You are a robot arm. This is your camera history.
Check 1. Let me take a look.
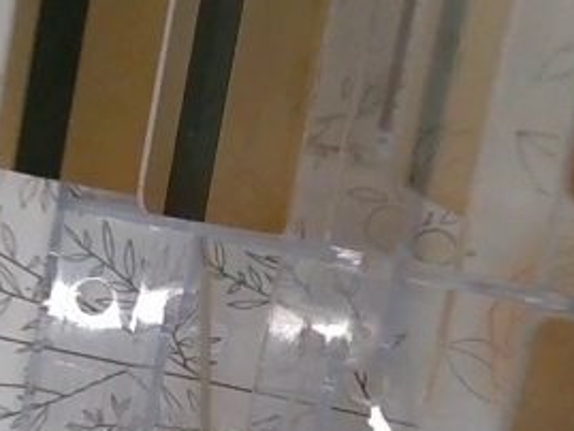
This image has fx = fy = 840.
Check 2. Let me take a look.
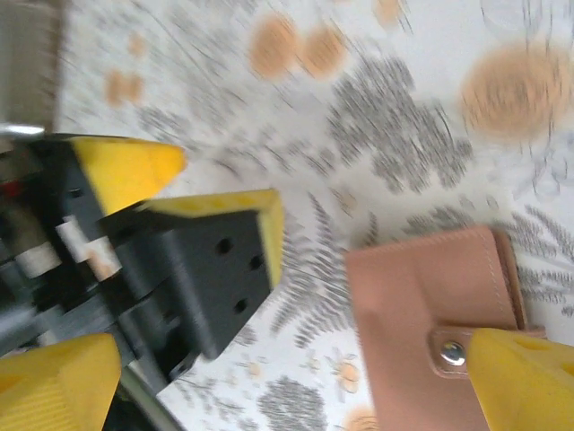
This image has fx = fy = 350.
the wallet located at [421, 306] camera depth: 16.1 cm.
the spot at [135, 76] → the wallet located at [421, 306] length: 32.8 cm.
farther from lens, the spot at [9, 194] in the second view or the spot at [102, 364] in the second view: The spot at [9, 194] in the second view.
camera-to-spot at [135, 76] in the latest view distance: 33.8 cm.
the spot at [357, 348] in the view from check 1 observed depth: 17.7 cm.
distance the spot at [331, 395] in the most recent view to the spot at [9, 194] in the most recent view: 19.6 cm.
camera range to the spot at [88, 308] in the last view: 11.3 cm.
